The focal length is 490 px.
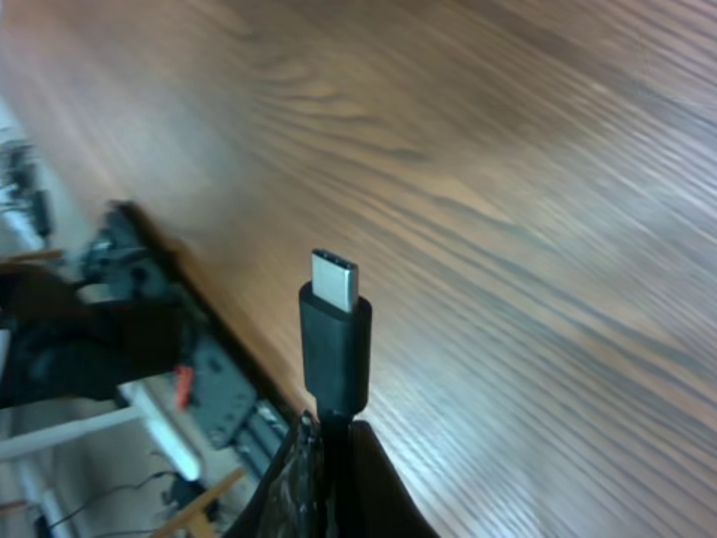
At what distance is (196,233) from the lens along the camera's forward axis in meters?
0.42

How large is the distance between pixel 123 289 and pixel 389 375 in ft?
0.86

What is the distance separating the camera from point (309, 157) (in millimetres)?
351

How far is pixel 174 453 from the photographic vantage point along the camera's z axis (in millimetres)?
1749

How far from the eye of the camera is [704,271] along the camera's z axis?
23.2 cm

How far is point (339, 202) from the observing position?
339 millimetres

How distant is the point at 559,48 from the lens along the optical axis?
0.26m

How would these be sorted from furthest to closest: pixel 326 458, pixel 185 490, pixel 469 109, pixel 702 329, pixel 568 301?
pixel 185 490
pixel 469 109
pixel 568 301
pixel 702 329
pixel 326 458

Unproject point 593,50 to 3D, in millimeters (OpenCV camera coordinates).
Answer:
(122, -114, 254)

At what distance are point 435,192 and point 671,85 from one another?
0.13 metres

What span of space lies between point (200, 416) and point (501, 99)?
0.31m

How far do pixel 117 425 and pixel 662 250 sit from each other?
84.51 inches

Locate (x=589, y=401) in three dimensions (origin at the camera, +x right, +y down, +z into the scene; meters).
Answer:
(0.122, 0.070, 0.260)

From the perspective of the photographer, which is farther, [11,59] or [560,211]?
[11,59]

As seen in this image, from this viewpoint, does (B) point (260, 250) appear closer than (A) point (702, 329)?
No

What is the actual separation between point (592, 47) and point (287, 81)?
20.6cm

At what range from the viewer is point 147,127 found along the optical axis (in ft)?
1.47

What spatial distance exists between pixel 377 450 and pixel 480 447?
237 mm

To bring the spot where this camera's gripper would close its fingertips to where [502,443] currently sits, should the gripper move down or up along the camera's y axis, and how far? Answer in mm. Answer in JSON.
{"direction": "down", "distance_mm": 67}

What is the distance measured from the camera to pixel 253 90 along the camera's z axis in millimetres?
378

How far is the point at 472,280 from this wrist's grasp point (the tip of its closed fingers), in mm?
210

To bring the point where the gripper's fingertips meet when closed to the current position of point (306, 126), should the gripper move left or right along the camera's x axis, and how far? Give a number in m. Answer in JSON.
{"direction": "left", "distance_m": 0.035}

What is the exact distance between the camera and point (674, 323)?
9.40 inches

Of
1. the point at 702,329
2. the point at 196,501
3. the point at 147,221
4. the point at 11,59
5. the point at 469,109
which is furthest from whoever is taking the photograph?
the point at 196,501

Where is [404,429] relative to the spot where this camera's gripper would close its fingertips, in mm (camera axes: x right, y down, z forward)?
(33, 70, 223)

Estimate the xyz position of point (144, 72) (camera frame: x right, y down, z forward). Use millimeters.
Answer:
(-203, -186, 450)
